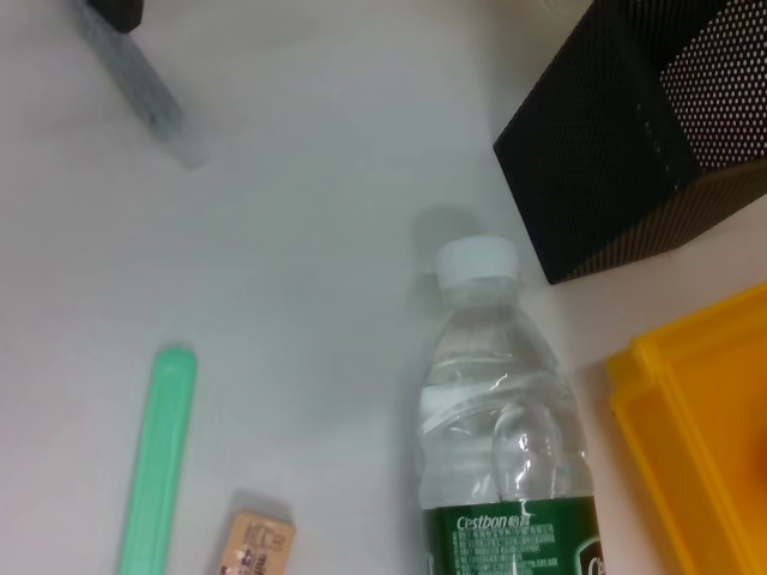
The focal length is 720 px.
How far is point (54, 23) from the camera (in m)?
0.308
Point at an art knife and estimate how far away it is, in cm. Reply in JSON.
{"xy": [156, 454], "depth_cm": 26.3}
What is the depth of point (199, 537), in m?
0.261
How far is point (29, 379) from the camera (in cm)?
26.5
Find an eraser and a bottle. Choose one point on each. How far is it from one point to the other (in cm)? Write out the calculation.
Eraser: at (254, 546), depth ≈ 25.5 cm
Bottle: at (509, 443), depth ≈ 23.8 cm
Offset across the image ≈ 9.5 cm
Depth offset = 25.5 − 23.8 = 1.7 cm
Straight-line distance = √(offset across the image² + depth offset²) = √(9.5² + 1.7²) = 9.7 cm
